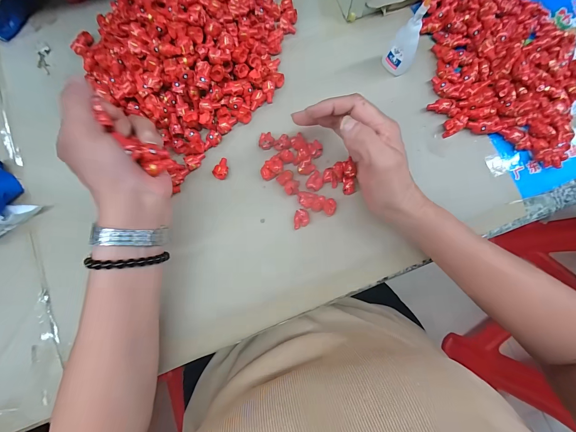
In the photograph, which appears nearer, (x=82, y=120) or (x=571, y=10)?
(x=82, y=120)

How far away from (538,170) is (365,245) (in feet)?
0.763

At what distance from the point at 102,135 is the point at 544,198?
19.05 inches

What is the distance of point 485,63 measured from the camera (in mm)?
325

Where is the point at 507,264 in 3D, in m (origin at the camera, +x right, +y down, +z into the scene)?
(0.207, 0.046, 0.247)

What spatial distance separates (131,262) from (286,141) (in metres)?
0.207

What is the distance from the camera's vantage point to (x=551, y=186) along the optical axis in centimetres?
32.4

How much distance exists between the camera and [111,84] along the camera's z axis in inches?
12.09

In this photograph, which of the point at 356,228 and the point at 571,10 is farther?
the point at 571,10

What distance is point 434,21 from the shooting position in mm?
345

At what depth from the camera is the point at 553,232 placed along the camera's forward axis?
0.822m

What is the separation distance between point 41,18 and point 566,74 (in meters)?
0.703

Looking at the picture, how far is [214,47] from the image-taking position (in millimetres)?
305

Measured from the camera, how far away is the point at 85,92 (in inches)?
8.47

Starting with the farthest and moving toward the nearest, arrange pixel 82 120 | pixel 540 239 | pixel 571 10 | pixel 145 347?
1. pixel 540 239
2. pixel 571 10
3. pixel 145 347
4. pixel 82 120

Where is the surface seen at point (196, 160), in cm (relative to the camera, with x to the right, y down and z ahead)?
(-11.0, -6.6, 31.4)

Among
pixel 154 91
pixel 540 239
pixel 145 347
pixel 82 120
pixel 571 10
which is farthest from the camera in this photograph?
pixel 540 239

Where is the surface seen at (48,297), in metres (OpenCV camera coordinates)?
(-0.267, 0.091, 0.292)

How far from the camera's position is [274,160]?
0.302m

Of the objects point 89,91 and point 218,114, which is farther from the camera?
point 218,114

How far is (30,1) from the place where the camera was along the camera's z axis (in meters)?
0.364

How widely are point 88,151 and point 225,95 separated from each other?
0.557 feet

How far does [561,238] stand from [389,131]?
95.8 centimetres
